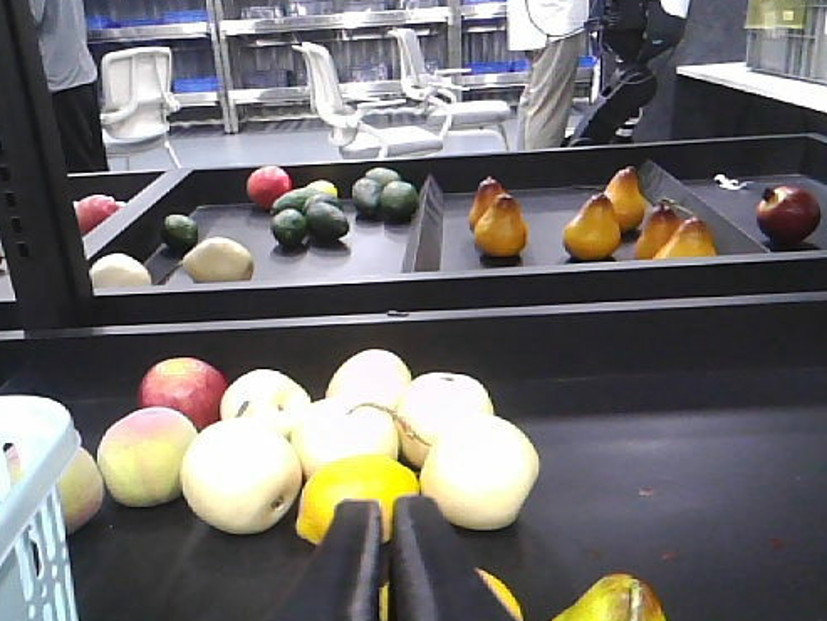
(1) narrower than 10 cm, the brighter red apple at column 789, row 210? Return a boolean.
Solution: true
